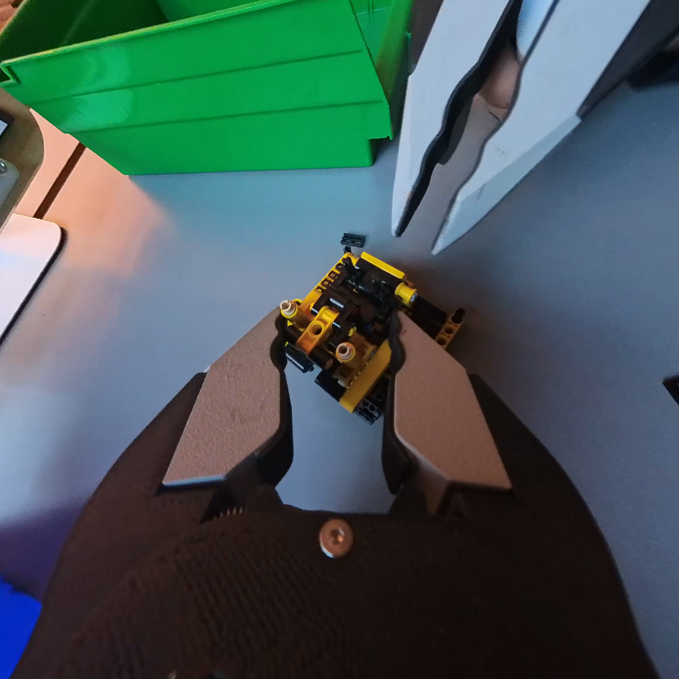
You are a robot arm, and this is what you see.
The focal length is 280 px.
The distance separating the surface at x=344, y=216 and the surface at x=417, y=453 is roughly 18.7 cm.
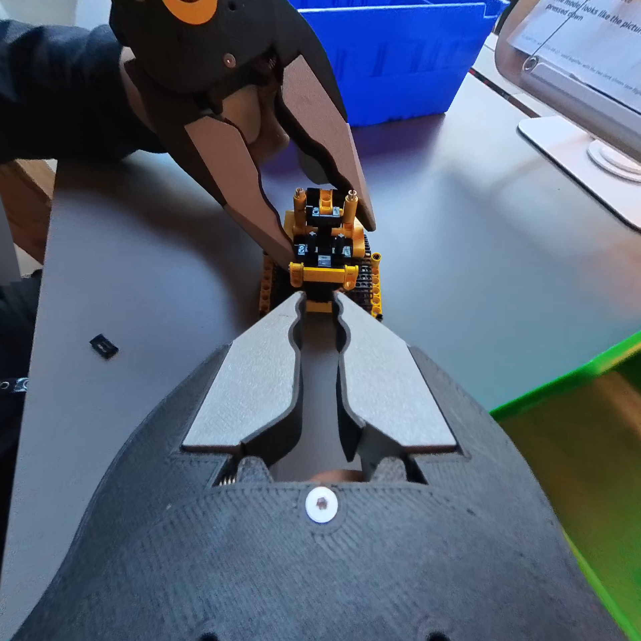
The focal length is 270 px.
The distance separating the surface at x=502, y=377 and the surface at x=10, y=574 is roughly 28.1 cm.
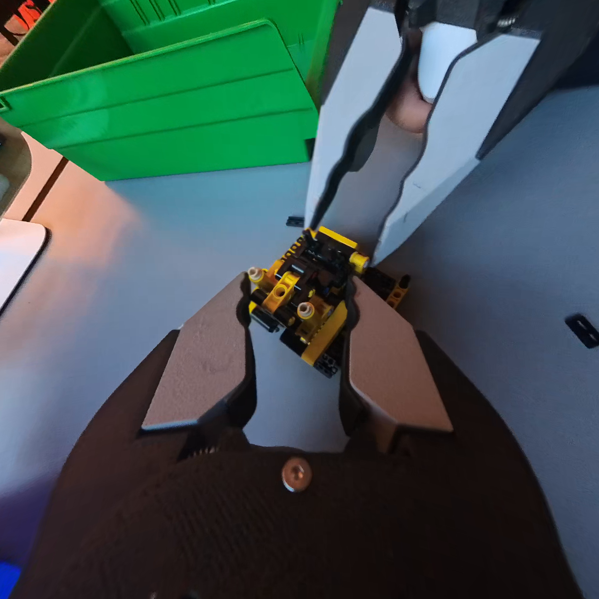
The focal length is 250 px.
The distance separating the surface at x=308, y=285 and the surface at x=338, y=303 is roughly 2.1 cm.
